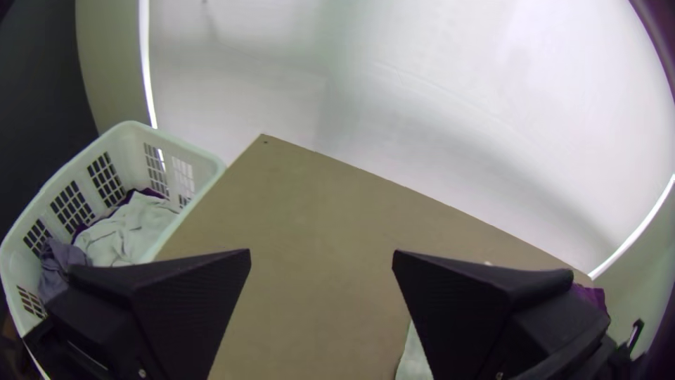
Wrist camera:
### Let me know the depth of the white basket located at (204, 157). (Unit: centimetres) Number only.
44.3

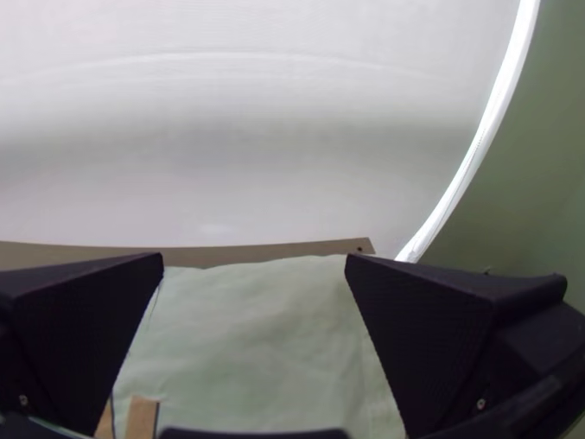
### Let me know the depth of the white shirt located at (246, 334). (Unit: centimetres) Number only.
24.1

